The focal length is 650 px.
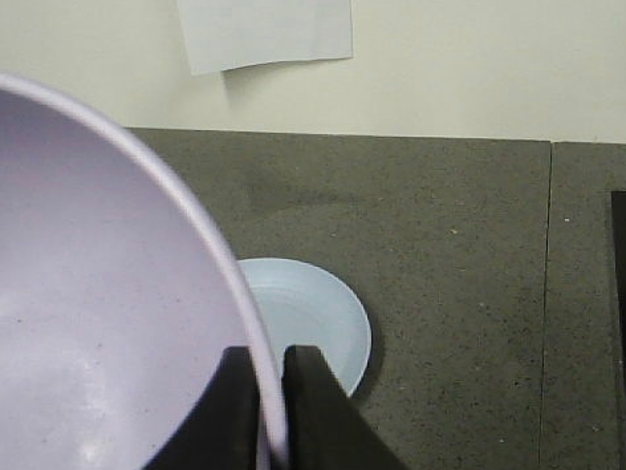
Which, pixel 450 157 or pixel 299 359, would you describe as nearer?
pixel 299 359

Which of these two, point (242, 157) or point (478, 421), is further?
point (242, 157)

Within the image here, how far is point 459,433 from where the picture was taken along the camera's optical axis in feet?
1.753

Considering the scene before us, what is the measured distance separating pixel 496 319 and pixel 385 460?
56.7cm

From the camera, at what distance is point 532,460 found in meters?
0.509

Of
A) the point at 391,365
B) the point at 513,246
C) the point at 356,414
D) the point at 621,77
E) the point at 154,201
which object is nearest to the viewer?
the point at 356,414

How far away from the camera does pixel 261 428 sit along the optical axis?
0.099 m

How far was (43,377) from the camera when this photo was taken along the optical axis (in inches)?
6.36

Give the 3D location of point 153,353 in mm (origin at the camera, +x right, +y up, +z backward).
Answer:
(-39, -29, -156)

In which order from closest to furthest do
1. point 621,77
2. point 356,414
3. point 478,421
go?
point 356,414 → point 478,421 → point 621,77

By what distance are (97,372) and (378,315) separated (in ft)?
1.634

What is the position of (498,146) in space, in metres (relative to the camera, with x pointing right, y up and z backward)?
(0.235, 0.113, -0.853)

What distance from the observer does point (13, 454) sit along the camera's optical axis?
0.519 feet

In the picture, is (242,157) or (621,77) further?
(242,157)

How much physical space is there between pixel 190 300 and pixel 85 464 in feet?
0.166

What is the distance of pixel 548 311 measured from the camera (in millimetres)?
625

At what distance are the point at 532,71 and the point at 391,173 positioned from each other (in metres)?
0.202

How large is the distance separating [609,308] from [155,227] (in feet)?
1.870

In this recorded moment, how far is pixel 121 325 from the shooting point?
0.159 m

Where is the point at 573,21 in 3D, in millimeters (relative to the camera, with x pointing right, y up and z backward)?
(290, 238, -753)

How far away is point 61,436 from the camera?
0.522 ft

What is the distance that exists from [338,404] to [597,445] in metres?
0.488

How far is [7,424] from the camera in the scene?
16.0 centimetres
